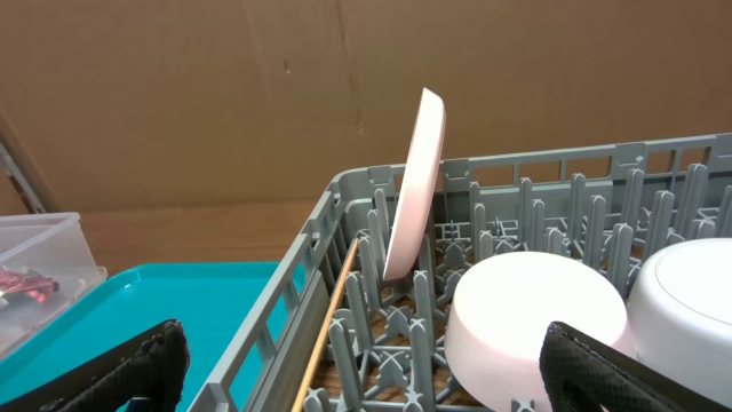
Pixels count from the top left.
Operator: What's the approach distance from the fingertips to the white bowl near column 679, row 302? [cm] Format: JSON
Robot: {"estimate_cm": 8.9}
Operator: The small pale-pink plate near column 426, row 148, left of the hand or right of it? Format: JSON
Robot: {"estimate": "right"}
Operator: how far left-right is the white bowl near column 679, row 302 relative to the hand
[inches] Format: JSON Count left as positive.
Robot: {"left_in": -6.8}
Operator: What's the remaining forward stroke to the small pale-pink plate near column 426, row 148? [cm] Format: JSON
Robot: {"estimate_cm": 19.4}
